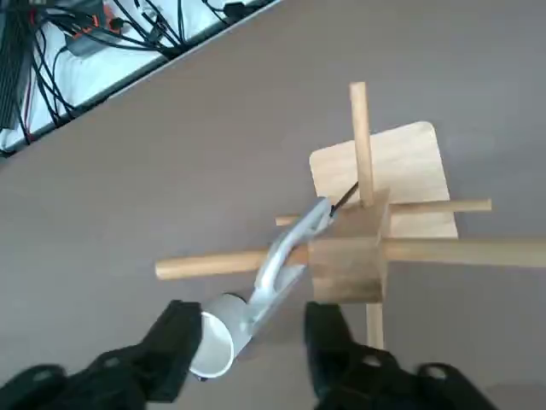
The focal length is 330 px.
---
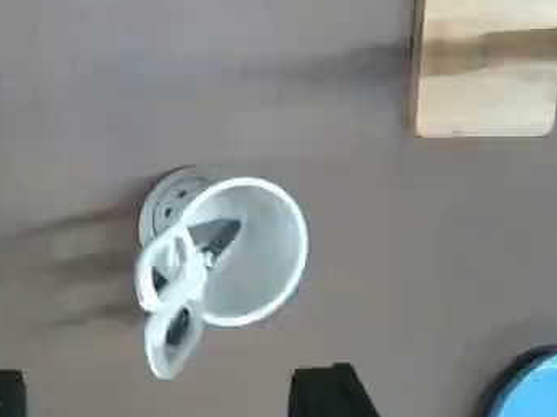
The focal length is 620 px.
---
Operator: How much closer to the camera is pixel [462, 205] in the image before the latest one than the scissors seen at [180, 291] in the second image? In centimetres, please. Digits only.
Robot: 9.5
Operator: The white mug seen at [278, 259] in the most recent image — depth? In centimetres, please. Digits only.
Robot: 43.1
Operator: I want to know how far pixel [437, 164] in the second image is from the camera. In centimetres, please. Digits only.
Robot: 56.6
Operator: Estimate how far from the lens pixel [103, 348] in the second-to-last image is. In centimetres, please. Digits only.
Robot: 63.7
